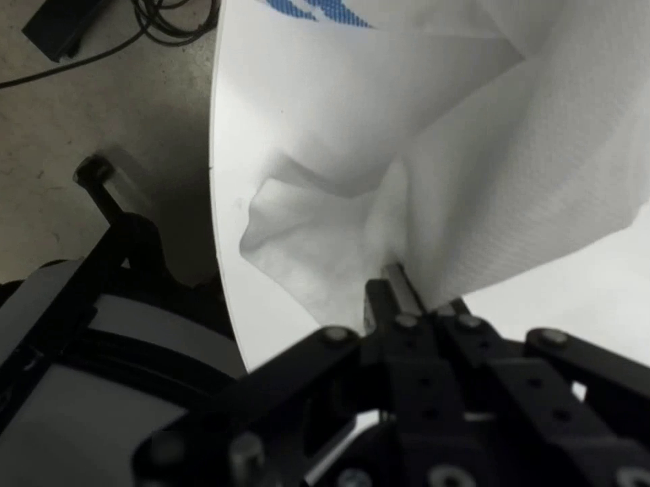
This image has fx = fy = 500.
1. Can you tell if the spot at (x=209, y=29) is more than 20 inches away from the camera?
yep
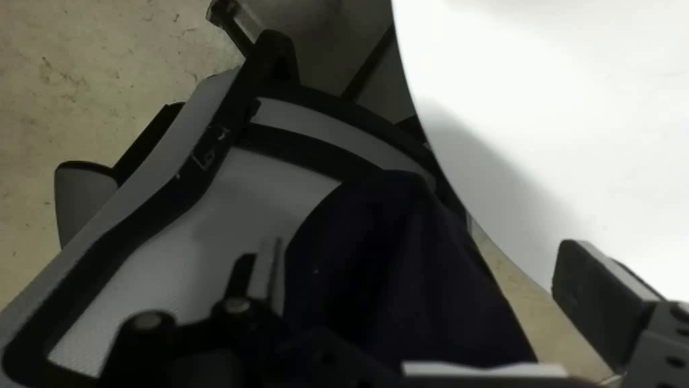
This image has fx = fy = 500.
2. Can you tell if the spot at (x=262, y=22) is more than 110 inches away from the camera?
nope
